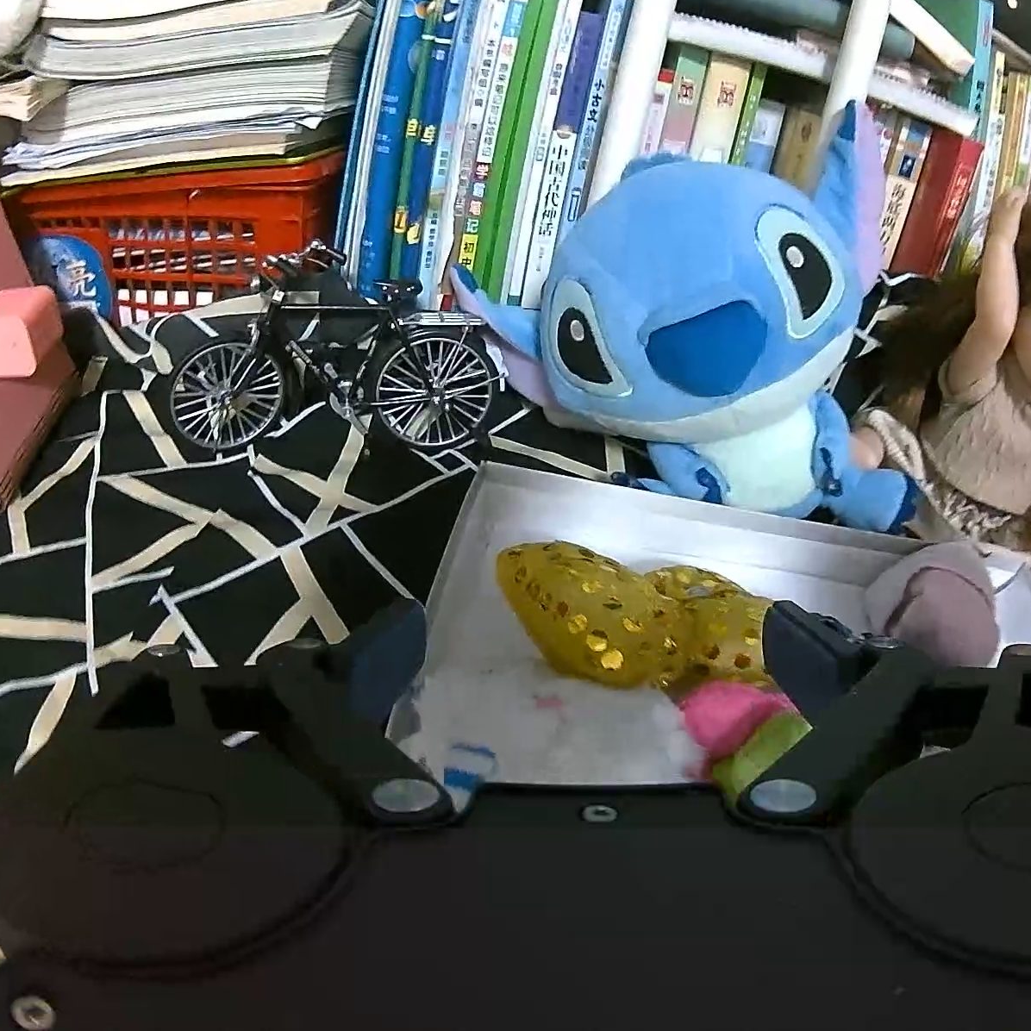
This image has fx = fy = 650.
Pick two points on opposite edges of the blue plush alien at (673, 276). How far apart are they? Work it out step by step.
True size ≈ 15.5 cm
Edge pixels: (662, 155), (694, 498)
Size in pixels = √((694 - 662)² + (498 - 155)²) = 344 px
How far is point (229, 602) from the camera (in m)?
0.222
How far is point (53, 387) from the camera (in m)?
0.259
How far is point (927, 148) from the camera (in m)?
0.330
